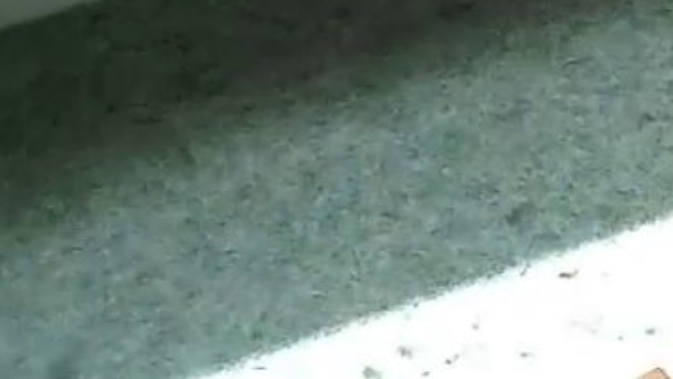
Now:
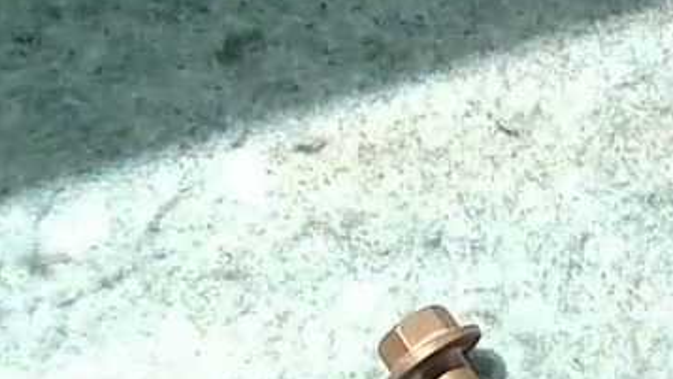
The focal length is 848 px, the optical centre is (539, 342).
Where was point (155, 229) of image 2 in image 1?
[476, 326]
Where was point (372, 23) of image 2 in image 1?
[602, 195]
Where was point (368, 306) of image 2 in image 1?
[613, 371]
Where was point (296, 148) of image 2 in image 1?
[560, 275]
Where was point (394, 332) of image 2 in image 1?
out of view
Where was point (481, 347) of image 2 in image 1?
out of view
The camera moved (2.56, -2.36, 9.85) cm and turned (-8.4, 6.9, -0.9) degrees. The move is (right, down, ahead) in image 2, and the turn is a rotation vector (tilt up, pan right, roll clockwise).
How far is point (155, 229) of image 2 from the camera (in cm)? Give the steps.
In image 1: (476, 326)
Lens distortion: small
Without the rotation = (476, 326) rotated by (8.4, -6.9, 0.9) degrees = (371, 197)
Parallax in x = 371 - 155 = 216 px
Pixels from centre = 371 - 539 = -168 px
Depth = (focal length * move right - pixels from centre * move ahead) / parallax = (848 * 2.56 - (-168) * 9.85) / 216 = (2170.88 - (-1654.8)) / 216 = 3825.68 / 216 = 17.7 cm
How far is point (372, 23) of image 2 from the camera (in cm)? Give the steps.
In image 1: (602, 195)
Lens distortion: small
Without the rotation = (602, 195) rotated by (8.4, -6.9, 0.9) degrees = (503, 63)
Parallax in x = 503 - 372 = 131 px
Pixels from centre = 503 - 539 = -36 px
Depth = (focal length * move right - pixels from centre * move ahead) / parallax = (848 * 2.56 - (-36) * 9.85) / 131 = (2170.88 - (-354.6)) / 131 = 2525.48 / 131 = 19.3 cm
